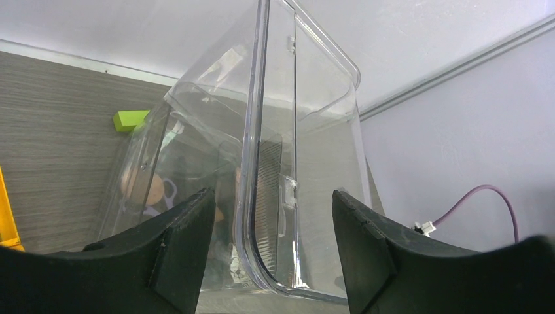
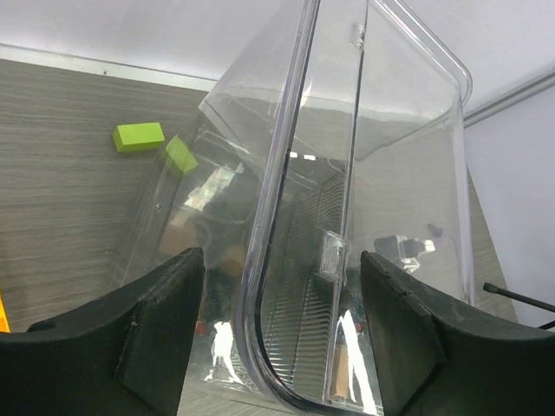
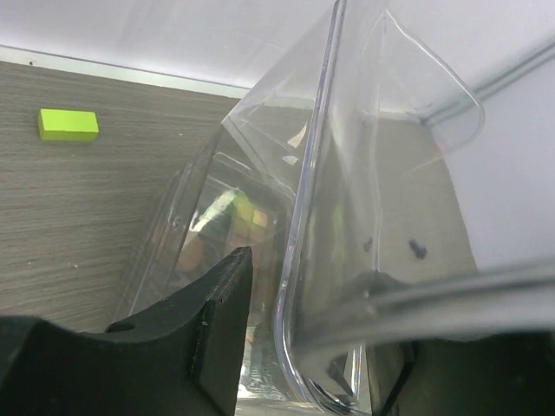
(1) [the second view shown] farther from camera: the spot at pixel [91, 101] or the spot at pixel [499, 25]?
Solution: spot at pixel [499, 25]
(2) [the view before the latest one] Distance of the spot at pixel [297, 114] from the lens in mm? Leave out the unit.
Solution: 160
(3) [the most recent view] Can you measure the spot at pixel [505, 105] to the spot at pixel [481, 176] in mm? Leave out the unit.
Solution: 173
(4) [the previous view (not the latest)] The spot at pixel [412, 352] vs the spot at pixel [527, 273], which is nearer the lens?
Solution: spot at pixel [412, 352]
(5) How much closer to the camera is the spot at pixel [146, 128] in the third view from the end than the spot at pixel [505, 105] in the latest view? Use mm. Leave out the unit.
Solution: 381
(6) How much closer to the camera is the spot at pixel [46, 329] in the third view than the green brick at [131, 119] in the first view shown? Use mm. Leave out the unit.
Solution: 388
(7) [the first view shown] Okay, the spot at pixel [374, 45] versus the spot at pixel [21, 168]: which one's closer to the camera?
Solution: spot at pixel [21, 168]
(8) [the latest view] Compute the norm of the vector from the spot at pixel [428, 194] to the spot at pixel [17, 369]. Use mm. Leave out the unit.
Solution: 895
